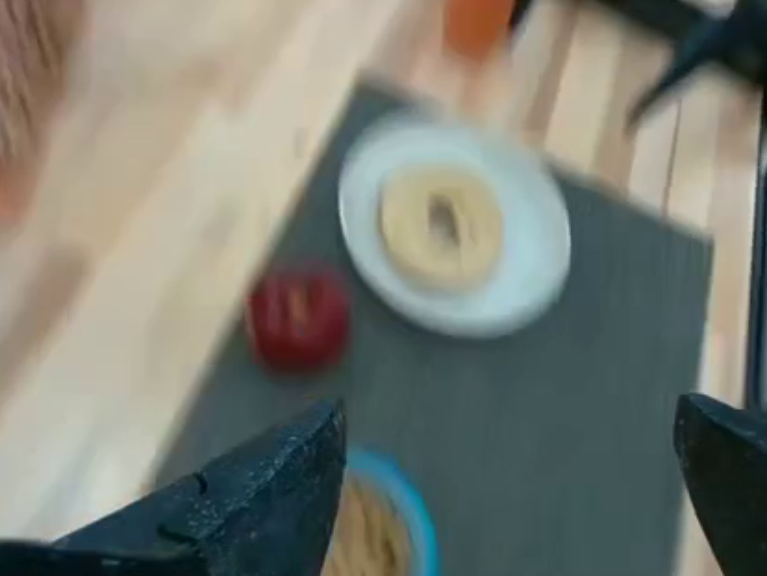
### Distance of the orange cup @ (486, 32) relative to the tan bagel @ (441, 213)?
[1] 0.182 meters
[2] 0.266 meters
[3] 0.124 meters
1

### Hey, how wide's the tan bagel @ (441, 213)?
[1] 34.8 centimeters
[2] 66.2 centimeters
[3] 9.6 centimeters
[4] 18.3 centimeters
3

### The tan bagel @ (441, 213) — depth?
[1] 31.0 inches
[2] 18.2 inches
2

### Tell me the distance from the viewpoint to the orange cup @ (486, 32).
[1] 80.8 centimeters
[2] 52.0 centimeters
2

